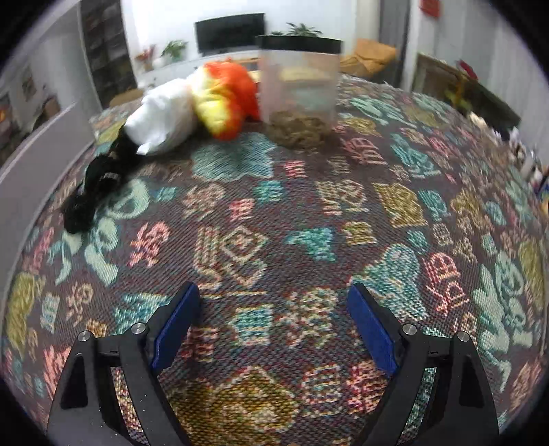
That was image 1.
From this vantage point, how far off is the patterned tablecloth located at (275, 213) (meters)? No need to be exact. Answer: About 0.16 m
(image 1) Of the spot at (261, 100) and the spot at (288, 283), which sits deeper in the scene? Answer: The spot at (261, 100)
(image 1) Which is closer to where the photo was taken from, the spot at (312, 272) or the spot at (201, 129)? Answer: The spot at (312, 272)
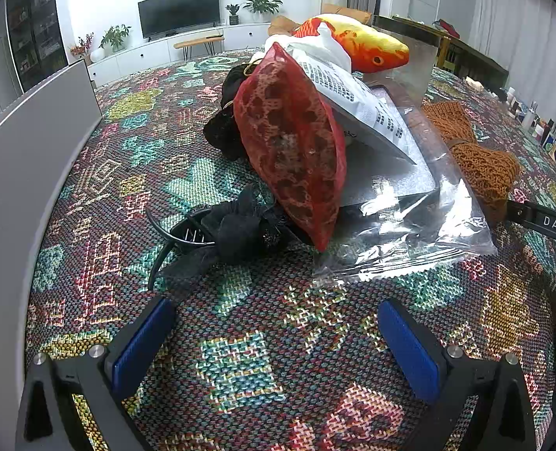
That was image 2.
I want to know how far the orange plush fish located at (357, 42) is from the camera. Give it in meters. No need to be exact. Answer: About 0.18 m
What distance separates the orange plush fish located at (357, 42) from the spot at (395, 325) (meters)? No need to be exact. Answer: About 0.24 m
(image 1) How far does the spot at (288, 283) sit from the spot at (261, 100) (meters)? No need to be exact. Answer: About 0.18 m
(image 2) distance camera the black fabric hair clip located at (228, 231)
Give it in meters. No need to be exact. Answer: About 0.11 m
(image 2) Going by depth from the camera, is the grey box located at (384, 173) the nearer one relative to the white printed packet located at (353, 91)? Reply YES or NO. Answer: NO
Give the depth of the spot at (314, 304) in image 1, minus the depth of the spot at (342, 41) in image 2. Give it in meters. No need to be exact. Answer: -0.07 m
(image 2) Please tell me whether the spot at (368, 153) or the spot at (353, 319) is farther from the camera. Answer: The spot at (368, 153)
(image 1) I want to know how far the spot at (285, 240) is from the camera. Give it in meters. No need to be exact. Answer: About 0.14 m
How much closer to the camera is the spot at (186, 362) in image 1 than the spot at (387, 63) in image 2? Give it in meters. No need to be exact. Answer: 0.09 m
